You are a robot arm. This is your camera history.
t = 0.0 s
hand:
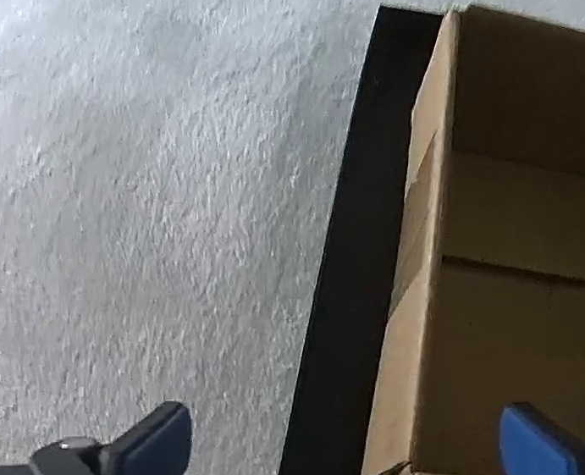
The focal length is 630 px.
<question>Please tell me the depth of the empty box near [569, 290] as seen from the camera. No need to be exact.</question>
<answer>269 mm.</answer>
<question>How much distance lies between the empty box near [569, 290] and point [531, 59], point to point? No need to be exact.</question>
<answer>106 mm.</answer>
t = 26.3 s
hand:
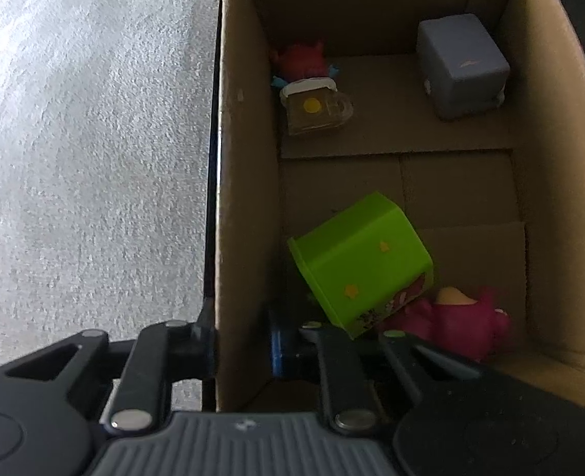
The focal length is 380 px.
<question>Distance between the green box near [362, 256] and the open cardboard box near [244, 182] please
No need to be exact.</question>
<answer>52 mm.</answer>
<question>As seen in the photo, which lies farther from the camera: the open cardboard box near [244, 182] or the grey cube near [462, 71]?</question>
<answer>The grey cube.</answer>
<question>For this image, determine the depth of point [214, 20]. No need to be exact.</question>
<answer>243 mm.</answer>
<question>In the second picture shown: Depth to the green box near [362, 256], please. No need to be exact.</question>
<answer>143 mm.</answer>
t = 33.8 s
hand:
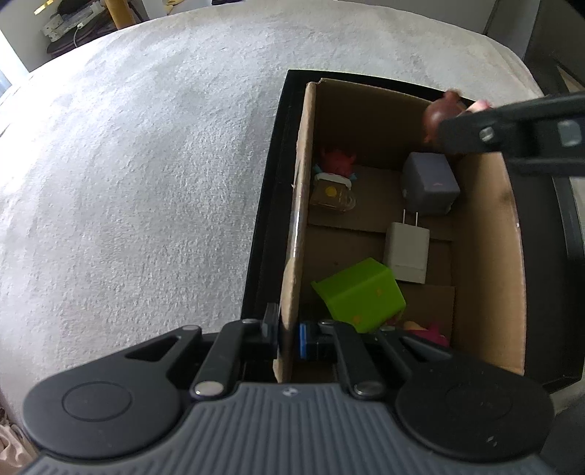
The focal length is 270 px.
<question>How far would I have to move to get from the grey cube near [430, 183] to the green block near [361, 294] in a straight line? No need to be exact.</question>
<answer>105 mm.</answer>
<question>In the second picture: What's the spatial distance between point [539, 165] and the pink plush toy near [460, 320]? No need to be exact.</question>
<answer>88 mm.</answer>
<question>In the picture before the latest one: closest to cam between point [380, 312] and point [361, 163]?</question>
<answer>Point [380, 312].</answer>
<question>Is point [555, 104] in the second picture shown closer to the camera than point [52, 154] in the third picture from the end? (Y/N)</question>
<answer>Y.</answer>
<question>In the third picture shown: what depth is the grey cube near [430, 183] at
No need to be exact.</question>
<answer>184 mm.</answer>
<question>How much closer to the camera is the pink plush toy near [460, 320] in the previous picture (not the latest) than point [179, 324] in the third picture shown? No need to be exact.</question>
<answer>60 mm.</answer>
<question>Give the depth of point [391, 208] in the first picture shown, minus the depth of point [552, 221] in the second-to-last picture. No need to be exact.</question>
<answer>135 mm.</answer>
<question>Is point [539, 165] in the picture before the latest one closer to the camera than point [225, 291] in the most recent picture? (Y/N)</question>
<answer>Y.</answer>
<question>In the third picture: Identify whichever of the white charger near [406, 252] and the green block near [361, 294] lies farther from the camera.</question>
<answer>The white charger.</answer>
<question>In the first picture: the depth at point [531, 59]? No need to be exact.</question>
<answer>246 mm.</answer>
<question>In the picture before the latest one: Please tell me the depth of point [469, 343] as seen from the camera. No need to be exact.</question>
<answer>148 mm.</answer>
